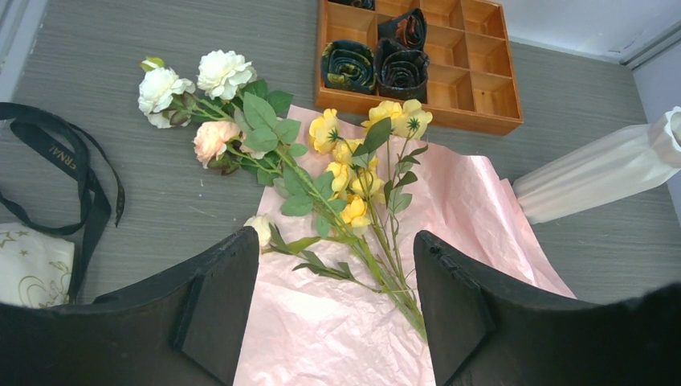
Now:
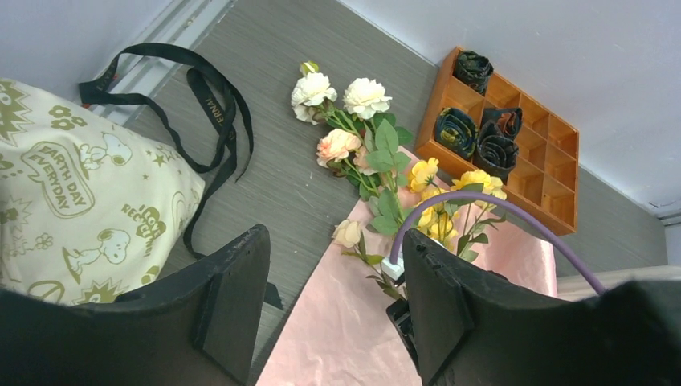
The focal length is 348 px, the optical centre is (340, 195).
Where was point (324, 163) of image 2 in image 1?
[206, 166]
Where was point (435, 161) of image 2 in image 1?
[332, 111]
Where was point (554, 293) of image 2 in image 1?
[506, 207]
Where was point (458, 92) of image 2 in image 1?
[345, 16]
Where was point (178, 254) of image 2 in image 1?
hidden
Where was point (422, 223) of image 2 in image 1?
[337, 187]
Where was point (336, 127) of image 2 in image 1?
[204, 121]
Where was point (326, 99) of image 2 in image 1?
[177, 95]
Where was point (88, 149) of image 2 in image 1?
out of view
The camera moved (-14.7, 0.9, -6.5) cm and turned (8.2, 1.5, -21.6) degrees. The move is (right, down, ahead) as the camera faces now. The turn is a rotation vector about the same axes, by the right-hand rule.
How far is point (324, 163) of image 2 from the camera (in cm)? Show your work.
Match in image 1: (206, 166)
Lens distortion: small
Corrected for the turn = (206, 166) rotated by (-8.2, -1.5, 21.6) degrees = (208, 166)
Disparity in x = 208 - 324 = -116 px
Pixels from centre = 208 - 340 = -132 px
Depth = (focal length * move right - pixels from centre * move ahead) / disparity = (348 * (-14.7) - (-132) * (-6.5)) / (-116) = (-5115.6 - 858) / (-116) = -5973.6 / (-116) = 51.5 cm
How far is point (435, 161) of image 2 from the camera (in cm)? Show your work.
Match in image 1: (332, 111)
Lens distortion: small
Corrected for the turn = (332, 111) rotated by (-8.2, -1.5, 21.6) degrees = (345, 162)
Disparity in x = 345 - 435 = -90 px
Pixels from centre = 345 - 340 = 5 px
Depth = (focal length * move right - pixels from centre * move ahead) / disparity = (348 * (-14.7) - 5 * (-6.5)) / (-90) = (-5115.6 - (-32.5)) / (-90) = -5083.1 / (-90) = 56.5 cm
